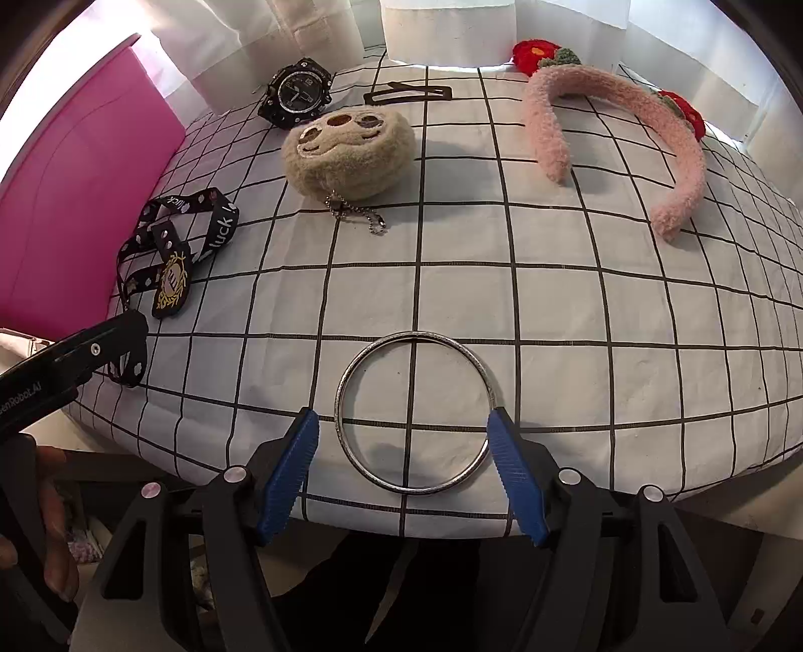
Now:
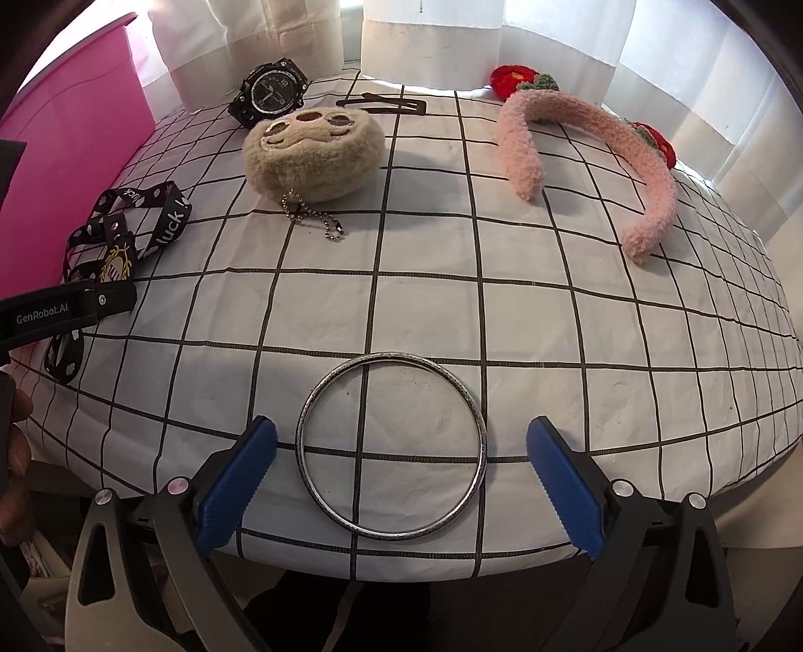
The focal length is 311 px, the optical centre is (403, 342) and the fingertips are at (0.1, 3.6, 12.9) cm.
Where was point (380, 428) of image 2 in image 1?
[427, 403]
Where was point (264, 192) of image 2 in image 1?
[308, 194]
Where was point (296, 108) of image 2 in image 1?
[325, 104]
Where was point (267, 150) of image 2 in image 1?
[304, 157]
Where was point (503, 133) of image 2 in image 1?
[529, 115]
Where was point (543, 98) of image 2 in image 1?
[565, 74]
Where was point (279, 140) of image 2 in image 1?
[315, 147]
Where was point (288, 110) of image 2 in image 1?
[317, 108]
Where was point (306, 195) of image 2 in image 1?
[348, 194]
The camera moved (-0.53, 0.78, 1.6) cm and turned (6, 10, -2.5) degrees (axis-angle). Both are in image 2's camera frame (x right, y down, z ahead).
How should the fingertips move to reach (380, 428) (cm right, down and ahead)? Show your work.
Match in image 1: (427, 403)
Lens distortion: too large to triangulate
Depth by eye ≈ 11.3 cm
Right of the camera = (x - centre x) * depth / focal length = (380 - 403) * 11.3 / 311 = -0.8 cm
Down from the camera = (y - centre y) * depth / focal length = (428 - 342) * 11.3 / 311 = 3.1 cm
From the fingertips = (right, down, depth) - fingertips = (-0.8, 3.1, 11.3) - (0.1, 3.6, 12.9) = (-0.9, -0.5, -1.6) cm
Between the fingers? yes
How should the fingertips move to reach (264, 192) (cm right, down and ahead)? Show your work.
Match in image 1: (308, 194)
Lens distortion: too large to triangulate
Depth by eye ≈ 13.4 cm
Right of the camera ≈ -7.1 cm
Down from the camera ≈ -7.7 cm
From the fingertips = (right, down, depth) - fingertips = (-7.1, -7.7, 13.4) - (0.1, 3.6, 12.9) = (-7.2, -11.3, 0.5) cm
Between the fingers? no
